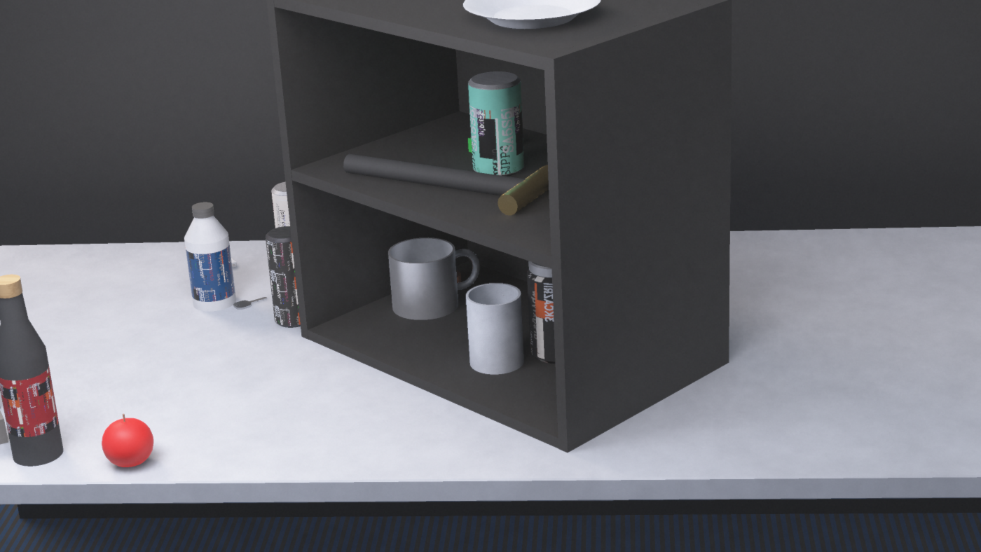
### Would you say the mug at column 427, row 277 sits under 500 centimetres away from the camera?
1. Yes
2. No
1.

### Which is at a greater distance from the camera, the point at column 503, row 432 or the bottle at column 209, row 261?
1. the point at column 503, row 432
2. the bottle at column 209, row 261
2.

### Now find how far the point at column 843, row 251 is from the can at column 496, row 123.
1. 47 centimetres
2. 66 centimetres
2.

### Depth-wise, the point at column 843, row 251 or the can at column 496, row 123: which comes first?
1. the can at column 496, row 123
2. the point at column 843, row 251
1.

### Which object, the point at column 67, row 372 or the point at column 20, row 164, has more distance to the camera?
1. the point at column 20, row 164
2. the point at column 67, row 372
1.

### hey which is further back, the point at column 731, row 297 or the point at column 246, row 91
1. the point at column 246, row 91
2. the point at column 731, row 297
1.

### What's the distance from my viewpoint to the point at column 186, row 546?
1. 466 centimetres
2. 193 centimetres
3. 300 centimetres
3.

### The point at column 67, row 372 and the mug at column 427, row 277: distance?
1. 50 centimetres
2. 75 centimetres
1.

